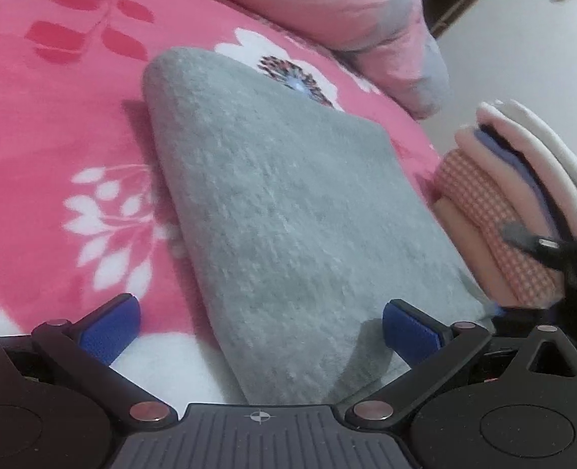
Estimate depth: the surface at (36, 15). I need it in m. 0.209 m
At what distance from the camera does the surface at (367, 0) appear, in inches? 23.8 in
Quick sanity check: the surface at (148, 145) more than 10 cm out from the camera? yes
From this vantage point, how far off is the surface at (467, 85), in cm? 167.5 cm
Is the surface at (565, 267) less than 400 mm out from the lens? yes
